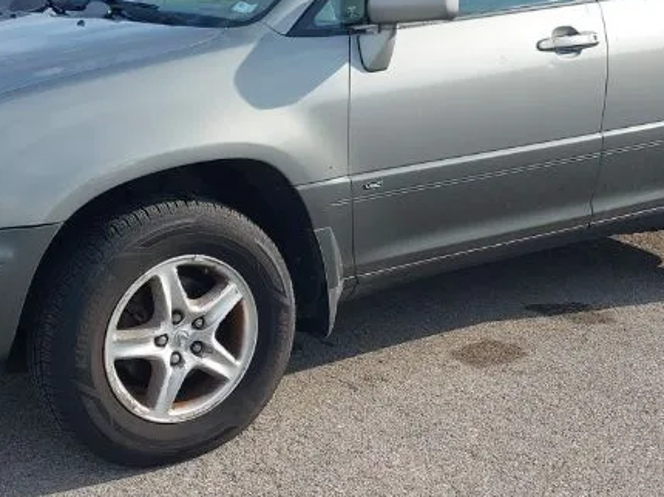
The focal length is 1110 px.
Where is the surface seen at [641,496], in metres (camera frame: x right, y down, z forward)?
(0.85, 0.68, 3.12)

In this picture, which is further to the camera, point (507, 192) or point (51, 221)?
point (507, 192)

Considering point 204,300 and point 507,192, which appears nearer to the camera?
point 204,300

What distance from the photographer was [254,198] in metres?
3.54

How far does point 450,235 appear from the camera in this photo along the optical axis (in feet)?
12.7

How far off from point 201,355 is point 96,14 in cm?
136

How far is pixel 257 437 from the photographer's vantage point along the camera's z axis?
3.51 metres

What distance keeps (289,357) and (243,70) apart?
0.99 m

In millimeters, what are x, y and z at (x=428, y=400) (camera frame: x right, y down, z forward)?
(318, 501, 3729)

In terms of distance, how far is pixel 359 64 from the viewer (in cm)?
349

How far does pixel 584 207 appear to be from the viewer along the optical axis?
166 inches

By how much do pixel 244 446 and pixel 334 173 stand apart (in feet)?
2.91

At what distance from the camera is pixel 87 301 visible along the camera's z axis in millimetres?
3046

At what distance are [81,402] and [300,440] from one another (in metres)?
0.72

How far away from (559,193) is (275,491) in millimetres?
1626

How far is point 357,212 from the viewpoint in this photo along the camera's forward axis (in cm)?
356

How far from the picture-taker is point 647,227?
4.56 metres

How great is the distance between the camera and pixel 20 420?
11.8ft

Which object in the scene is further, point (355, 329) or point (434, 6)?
point (355, 329)

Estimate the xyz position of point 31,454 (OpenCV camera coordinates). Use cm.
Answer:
(-91, 62, 339)

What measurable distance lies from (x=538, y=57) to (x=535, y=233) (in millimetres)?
658
